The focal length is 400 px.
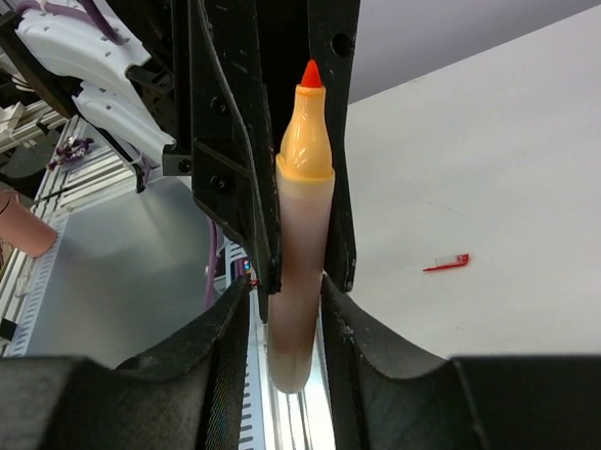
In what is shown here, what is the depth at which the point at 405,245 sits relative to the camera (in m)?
0.47

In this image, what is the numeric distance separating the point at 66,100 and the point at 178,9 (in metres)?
0.35

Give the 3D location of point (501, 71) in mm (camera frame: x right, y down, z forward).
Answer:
(294, -226, 593)

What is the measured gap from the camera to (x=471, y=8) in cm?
63.6

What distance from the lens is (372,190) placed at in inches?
21.34

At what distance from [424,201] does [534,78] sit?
0.827 feet

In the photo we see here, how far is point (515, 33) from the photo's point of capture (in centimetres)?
67.5

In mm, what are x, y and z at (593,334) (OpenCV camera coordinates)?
(257, 97, 354)

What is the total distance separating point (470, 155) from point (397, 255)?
0.17m

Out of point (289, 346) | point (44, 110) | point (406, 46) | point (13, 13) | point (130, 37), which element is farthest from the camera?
point (44, 110)

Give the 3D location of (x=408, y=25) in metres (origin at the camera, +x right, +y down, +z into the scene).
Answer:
(0.171, -0.318, 0.641)

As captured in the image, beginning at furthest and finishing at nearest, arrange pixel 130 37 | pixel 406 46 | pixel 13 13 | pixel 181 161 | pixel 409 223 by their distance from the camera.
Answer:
1. pixel 406 46
2. pixel 409 223
3. pixel 13 13
4. pixel 130 37
5. pixel 181 161

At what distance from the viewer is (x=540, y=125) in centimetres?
51.0

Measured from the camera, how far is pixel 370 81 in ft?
2.32

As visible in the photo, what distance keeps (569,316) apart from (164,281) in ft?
1.61

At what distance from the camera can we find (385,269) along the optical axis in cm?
46.4

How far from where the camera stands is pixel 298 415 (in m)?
0.40

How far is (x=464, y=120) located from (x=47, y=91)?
516 millimetres

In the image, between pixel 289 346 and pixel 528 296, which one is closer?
pixel 289 346

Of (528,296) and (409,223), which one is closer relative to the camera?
(528,296)

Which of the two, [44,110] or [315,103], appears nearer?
[315,103]

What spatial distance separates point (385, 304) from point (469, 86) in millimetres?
365

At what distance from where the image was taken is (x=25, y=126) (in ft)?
3.52
